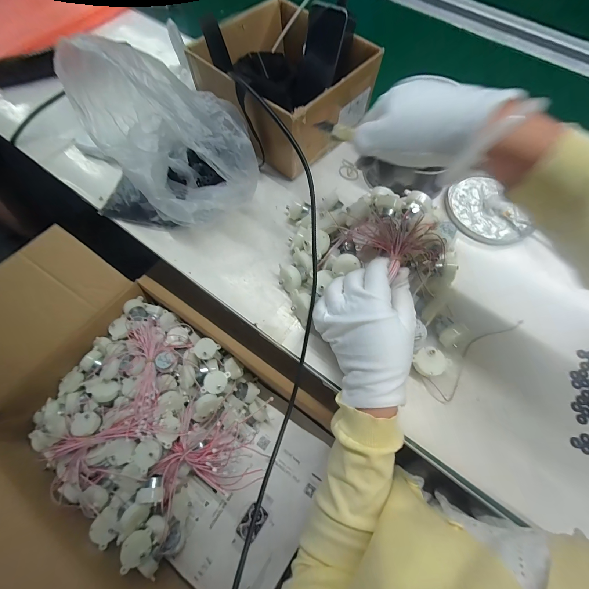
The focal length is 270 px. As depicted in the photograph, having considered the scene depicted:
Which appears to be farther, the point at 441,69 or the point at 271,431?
the point at 441,69

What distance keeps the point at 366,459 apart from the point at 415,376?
0.118 m

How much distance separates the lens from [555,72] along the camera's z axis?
54.4 cm

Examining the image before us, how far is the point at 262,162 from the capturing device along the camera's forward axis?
0.395m

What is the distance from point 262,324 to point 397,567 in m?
0.241

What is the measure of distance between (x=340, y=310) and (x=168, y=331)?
30.9cm

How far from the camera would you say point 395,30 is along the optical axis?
2.164 ft

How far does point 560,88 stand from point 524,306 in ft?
1.822

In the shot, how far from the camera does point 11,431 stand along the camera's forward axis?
0.373 m

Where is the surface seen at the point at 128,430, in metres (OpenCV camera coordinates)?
(-0.217, 0.178, 0.354)

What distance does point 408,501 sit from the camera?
259 mm

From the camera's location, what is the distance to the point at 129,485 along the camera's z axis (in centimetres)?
35.6

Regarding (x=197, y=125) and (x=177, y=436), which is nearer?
(x=197, y=125)

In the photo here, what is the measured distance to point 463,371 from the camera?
0.322 metres

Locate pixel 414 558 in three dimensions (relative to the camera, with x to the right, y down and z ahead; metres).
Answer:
(0.087, 0.192, 0.197)

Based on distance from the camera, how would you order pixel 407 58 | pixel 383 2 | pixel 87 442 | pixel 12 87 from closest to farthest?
pixel 87 442, pixel 12 87, pixel 383 2, pixel 407 58

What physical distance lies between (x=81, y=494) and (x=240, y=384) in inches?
9.12

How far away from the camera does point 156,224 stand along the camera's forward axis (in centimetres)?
38.0

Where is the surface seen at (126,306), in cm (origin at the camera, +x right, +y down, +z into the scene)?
(-27.7, 2.0, 44.7)

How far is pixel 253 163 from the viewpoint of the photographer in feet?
1.019

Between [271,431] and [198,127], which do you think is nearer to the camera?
[198,127]

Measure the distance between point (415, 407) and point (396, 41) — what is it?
85.6cm

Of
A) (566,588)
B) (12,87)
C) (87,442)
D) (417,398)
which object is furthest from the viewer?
(12,87)
